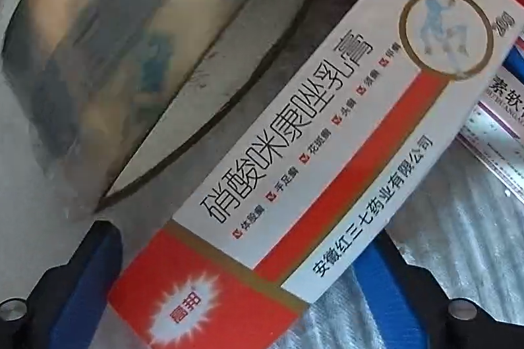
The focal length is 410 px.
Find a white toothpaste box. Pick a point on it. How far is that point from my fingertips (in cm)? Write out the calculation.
Where the fingertips would meet: at (238, 226), depth ~ 13.1 cm
White toothpaste box: at (369, 114), depth ~ 9.4 cm
Ahead = object depth - fingertip depth = 9.4 - 13.1 = -3.7 cm
Right of the fingertips ~ 3.1 cm
Down from the fingertips ~ -3.6 cm
Distance = sqrt(ahead**2 + right**2 + down**2) = sqrt((-3.7)**2 + 3.1**2 + (-3.6)**2) = 6.0 cm
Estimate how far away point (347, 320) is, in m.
0.112
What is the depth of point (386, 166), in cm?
9.0
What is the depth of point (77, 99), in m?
0.089
